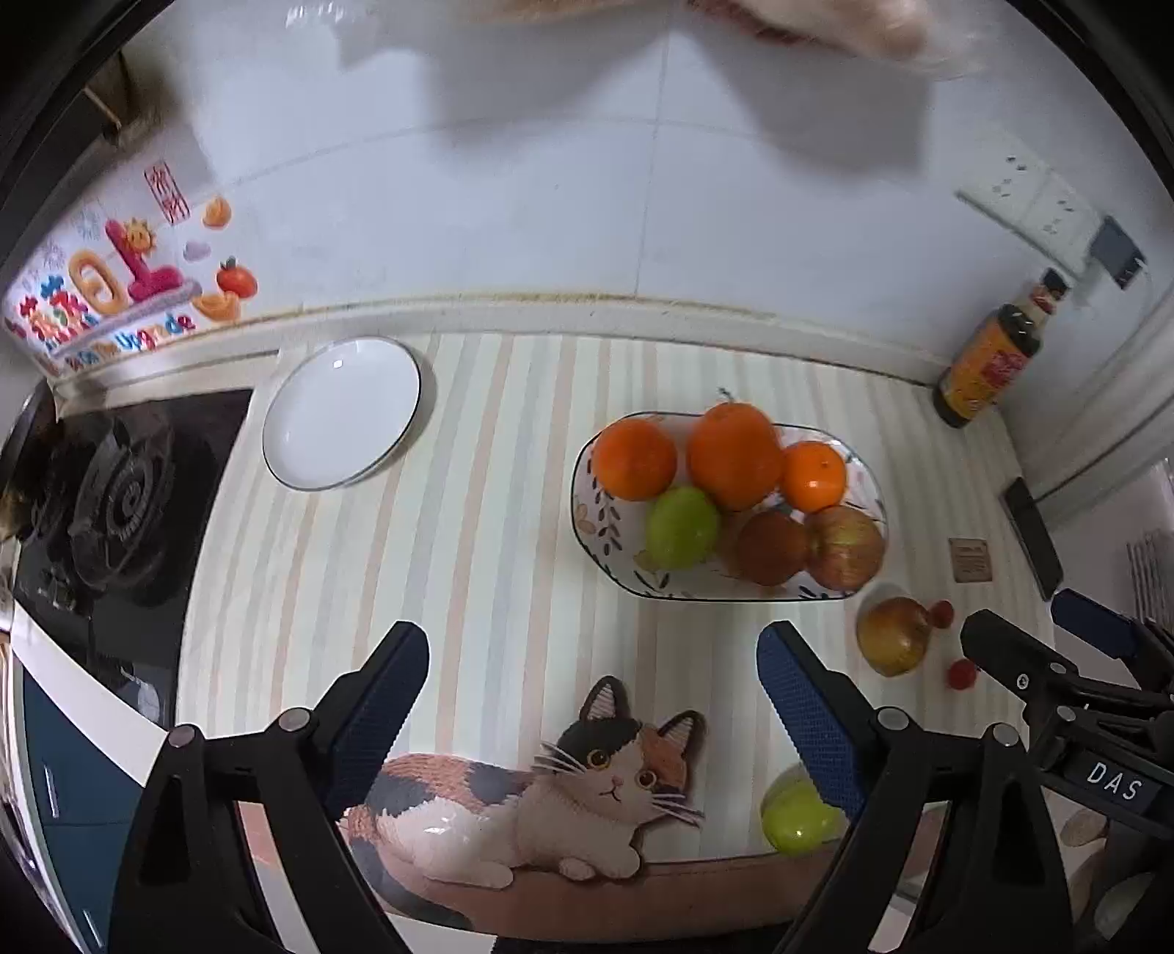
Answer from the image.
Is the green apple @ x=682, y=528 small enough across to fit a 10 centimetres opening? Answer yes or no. Yes.
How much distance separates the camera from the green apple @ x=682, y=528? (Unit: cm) About 30.3 centimetres.
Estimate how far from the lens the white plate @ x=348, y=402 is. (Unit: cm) About 39.6 centimetres.
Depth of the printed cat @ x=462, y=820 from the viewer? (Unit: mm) About 262 millimetres.
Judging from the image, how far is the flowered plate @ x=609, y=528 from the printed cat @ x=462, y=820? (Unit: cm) About 25.7 centimetres.
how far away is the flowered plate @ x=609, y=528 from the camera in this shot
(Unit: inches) About 13.7 inches.
